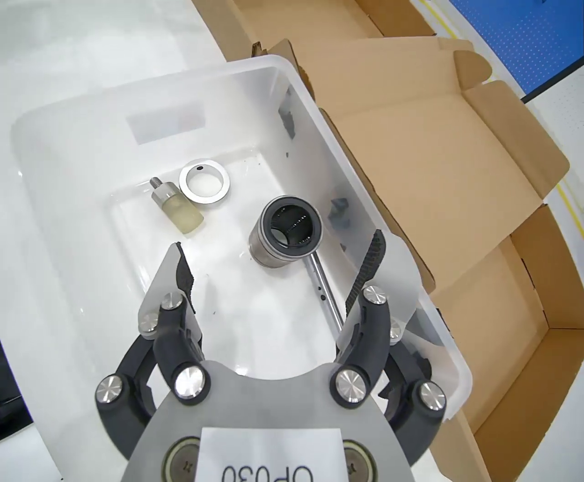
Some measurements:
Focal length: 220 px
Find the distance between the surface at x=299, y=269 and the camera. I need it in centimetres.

23.6 cm.

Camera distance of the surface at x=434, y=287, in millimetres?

147 mm.

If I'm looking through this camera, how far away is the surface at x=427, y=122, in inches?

10.9 in.

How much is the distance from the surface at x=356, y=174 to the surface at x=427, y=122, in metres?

0.207 m.

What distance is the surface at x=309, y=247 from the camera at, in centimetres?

18.0 cm.

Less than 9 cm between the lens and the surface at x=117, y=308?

No.

